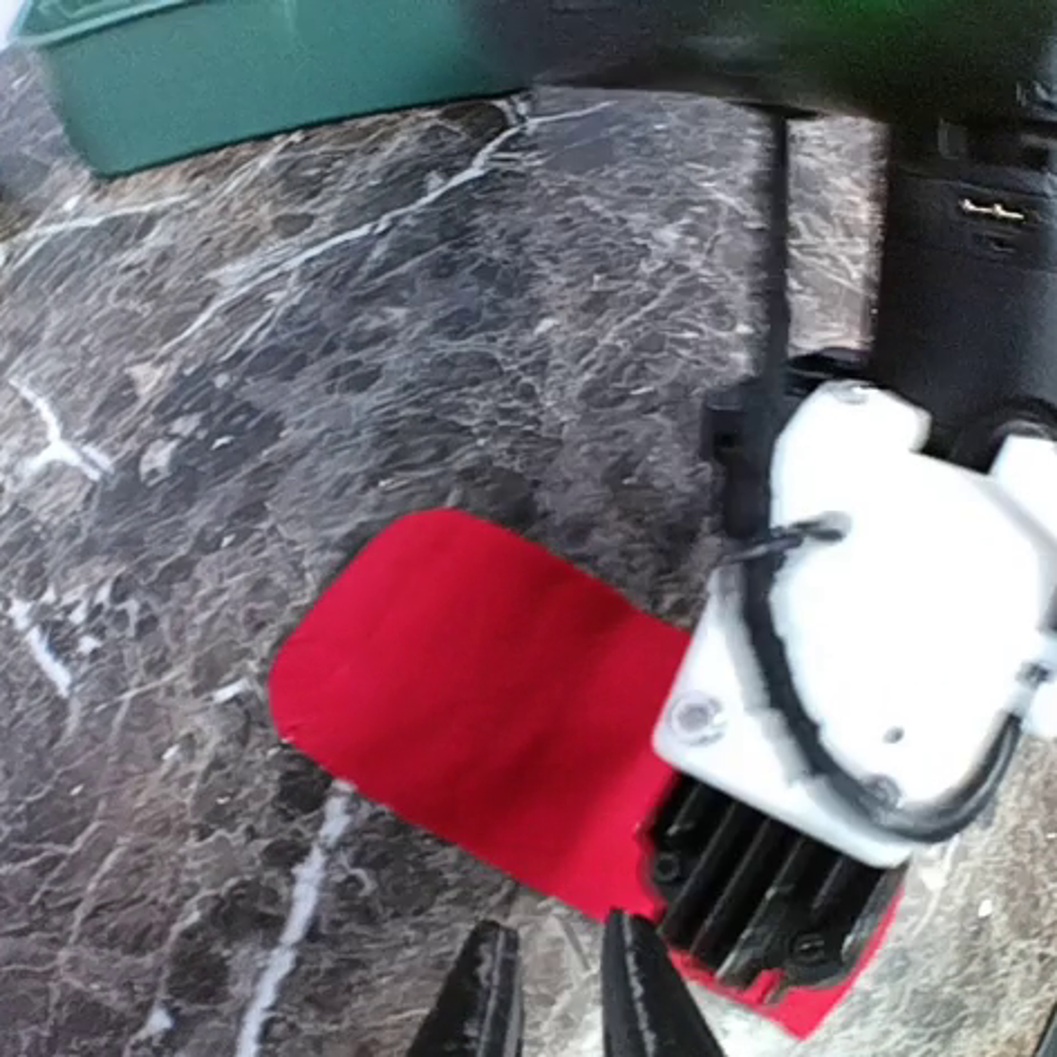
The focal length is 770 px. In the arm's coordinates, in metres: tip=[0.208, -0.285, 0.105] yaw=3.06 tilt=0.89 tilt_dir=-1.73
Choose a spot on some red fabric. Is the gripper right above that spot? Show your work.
Red fabric: pixel (466, 677)
Going straight down, the gripper lands at: (526, 921)
Offset right in the picture ≈ -0.015 m
Offset up in the picture ≈ 0.064 m
Picture right, in the arm's axes = (cos(yaw), sin(yaw)) = (cos(3.06), sin(3.06)) = (-0.997, 0.082)
Picture up, in the arm's axes = (-sin(yaw), cos(yaw)) = (-0.082, -0.997)
Move = offset right × picture right + offset up × picture up = -0.015 × (-0.997, 0.082) + 0.064 × (-0.082, -0.997) = (0.010, -0.065) m
Goal = tip + move = (0.208, -0.285) + (0.010, -0.065) = (0.218, -0.350) m
Distance to move = √(0.010² + (-0.065)²) = 0.066 m
Lined up (within 0.02 m)? 0.066 ≥ 0.02, so no
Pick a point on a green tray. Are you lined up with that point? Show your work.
Green tray: pixel (153, 79)
Going straight down, the gripper lands at: (526, 921)
Offset right in the picture ≈ -0.153 m
Offset up in the picture ≈ 0.284 m
Picture right, in the arm's axes = (cos(yaw), sin(yaw)) = (cos(3.06), sin(3.06)) = (-0.997, 0.082)
Picture up, in the arm's axes = (-sin(yaw), cos(yaw)) = (-0.082, -0.997)
Move = offset right × picture right + offset up × picture up = -0.153 × (-0.997, 0.082) + 0.284 × (-0.082, -0.997) = (0.129, -0.296) m
Goal = tip + move = (0.208, -0.285) + (0.129, -0.296) = (0.337, -0.581) m
Distance to move = √(0.129² + (-0.296)²) = 0.323 m
Lined up (within 0.02 m)? 0.323 ≥ 0.02, so no
